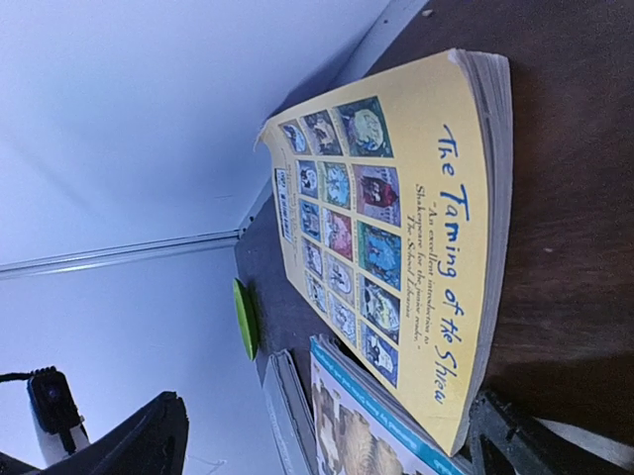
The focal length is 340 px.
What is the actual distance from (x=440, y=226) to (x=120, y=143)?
0.777 ft

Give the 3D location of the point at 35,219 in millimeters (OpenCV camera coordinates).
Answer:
(-371, -21, 324)

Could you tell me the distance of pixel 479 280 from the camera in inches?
3.18

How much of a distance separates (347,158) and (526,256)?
0.077m

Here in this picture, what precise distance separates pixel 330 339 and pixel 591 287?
0.544 feet

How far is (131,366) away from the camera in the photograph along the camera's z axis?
0.610 m

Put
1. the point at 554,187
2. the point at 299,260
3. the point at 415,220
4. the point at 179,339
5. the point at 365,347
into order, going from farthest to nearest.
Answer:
the point at 179,339 > the point at 299,260 > the point at 365,347 > the point at 415,220 > the point at 554,187

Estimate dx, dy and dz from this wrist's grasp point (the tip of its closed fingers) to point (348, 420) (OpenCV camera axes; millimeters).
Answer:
(13, 49, 77)

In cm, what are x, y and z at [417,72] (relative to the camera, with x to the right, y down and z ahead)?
(2.5, -4.2, 7.8)

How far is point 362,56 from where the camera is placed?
0.521ft

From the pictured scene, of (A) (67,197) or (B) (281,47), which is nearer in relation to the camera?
(B) (281,47)

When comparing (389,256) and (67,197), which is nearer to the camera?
(389,256)

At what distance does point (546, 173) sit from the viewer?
2.59 inches

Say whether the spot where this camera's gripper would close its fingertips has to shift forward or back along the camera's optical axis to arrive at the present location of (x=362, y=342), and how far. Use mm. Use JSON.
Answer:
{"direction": "forward", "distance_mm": 61}

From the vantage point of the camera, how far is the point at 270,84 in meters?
0.190

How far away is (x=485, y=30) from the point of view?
7.2 centimetres

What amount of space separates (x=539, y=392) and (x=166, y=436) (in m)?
0.105

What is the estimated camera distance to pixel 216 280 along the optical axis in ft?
2.344

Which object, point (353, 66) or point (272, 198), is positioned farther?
point (272, 198)

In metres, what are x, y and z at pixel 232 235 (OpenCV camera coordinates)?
(-0.190, -0.001, 0.697)

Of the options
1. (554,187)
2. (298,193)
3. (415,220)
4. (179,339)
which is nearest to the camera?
(554,187)

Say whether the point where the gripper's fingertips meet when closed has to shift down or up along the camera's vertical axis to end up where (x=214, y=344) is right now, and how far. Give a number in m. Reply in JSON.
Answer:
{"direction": "down", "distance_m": 0.185}

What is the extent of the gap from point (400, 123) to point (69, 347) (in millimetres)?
793

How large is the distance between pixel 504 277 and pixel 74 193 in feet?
1.230

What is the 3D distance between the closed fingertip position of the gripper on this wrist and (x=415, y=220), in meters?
0.065

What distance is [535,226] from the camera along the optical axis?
7.1cm

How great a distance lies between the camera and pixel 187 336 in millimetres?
669
